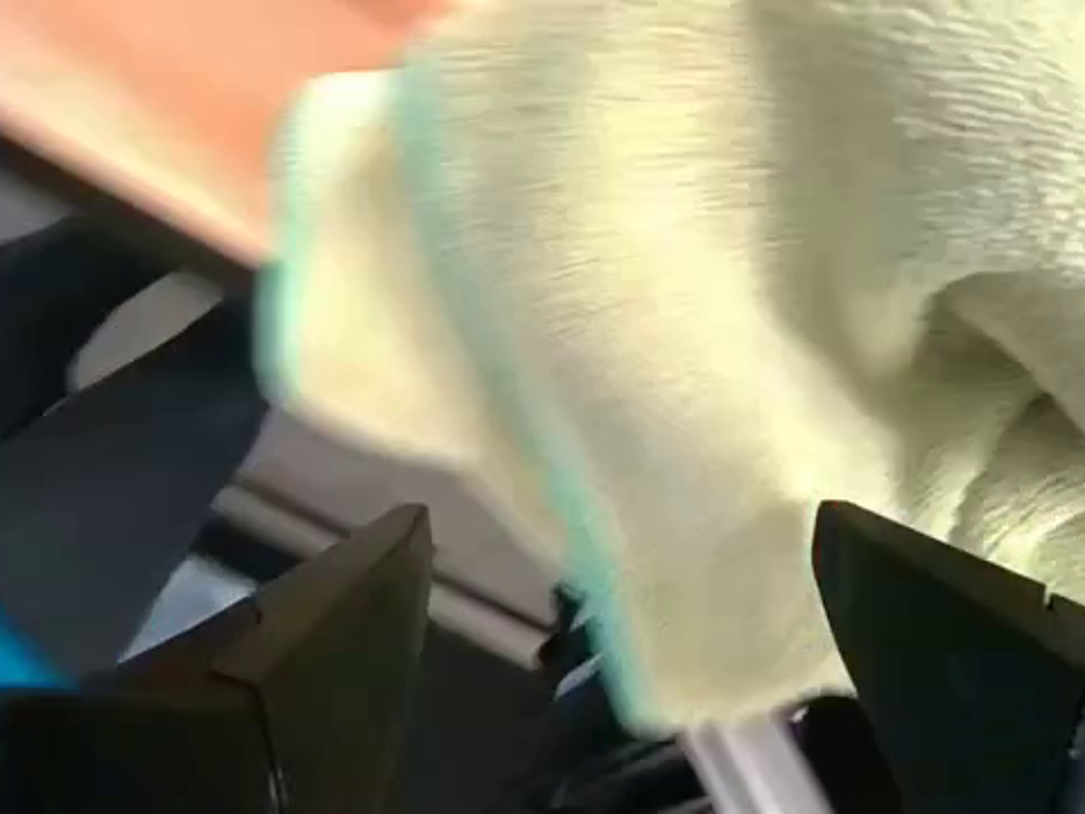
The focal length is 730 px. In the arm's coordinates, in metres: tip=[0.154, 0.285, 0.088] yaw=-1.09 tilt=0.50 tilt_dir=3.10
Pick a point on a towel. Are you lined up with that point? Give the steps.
Towel: pixel (747, 258)
Spot straight below the gripper: (663, 413)
Offset right in the picture ≈ 0.009 m
Offset up in the picture ≈ 0.022 m
Picture right, in the arm's axes = (cos(yaw), sin(yaw)) = (cos(-1.09), sin(-1.09)) = (0.462, -0.887)
Picture up, in the arm's axes = (-sin(yaw), cos(yaw)) = (0.887, 0.462)
Move = offset right × picture right + offset up × picture up = 0.009 × (0.462, -0.887) + 0.022 × (0.887, 0.462) = (0.024, 0.002) m
Goal = tip + move = (0.154, 0.285) + (0.024, 0.002) = (0.178, 0.287) m
Distance to move = √(0.024² + 0.002²) = 0.024 m
Lined up (within 0.02 m)? 0.024 ≥ 0.02, so no
